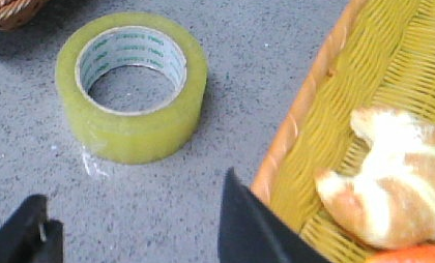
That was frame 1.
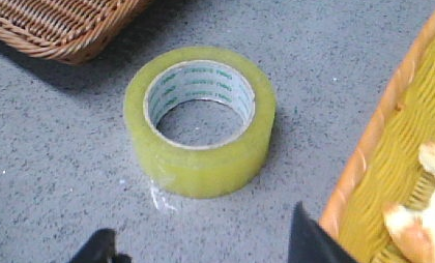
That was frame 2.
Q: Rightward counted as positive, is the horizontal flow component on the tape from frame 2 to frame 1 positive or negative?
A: Negative
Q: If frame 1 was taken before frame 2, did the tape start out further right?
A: No
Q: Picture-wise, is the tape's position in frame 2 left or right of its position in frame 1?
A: Right
